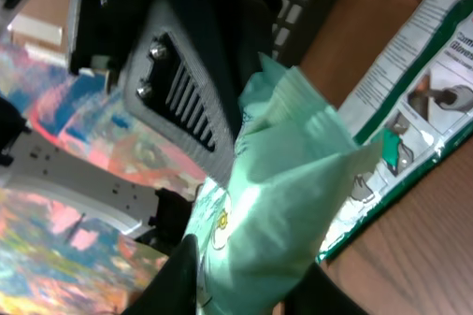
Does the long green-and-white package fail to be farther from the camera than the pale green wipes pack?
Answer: No
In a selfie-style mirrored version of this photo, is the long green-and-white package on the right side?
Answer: No
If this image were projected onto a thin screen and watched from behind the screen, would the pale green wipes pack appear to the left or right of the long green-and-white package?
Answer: Right
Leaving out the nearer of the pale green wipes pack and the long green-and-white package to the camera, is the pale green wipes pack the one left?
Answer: No
